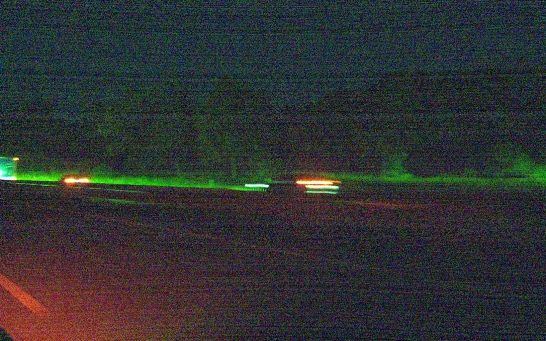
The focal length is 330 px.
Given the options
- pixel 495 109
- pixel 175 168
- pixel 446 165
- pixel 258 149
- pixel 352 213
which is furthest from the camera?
pixel 495 109

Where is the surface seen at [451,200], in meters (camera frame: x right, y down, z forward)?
(9.16, 1.47, 17.58)

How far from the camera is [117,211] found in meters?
11.5

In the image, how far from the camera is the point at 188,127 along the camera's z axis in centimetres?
5023

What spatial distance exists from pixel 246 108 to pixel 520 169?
29569mm

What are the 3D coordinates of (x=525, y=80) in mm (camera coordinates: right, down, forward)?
(46728, -16385, 63774)

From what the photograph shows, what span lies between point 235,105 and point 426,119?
37.2m

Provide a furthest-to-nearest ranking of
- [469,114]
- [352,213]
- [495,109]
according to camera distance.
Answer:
[495,109] > [469,114] > [352,213]

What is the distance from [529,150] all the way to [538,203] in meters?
27.4

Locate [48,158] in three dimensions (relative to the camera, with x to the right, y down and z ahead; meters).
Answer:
(-51.92, -2.62, 75.01)

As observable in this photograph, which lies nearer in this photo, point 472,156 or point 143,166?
point 472,156

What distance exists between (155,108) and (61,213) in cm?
5282

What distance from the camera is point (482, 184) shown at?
2895cm

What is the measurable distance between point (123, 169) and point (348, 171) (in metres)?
47.3

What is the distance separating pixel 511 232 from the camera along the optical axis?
15.4ft

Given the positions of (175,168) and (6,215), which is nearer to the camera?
(6,215)

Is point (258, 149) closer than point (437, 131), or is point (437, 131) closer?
point (258, 149)

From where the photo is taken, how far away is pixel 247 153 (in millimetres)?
42749

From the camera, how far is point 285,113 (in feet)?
258

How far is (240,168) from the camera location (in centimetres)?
5499

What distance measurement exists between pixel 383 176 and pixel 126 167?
5464 centimetres

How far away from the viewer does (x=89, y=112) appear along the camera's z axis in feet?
254

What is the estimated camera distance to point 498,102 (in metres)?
64.9
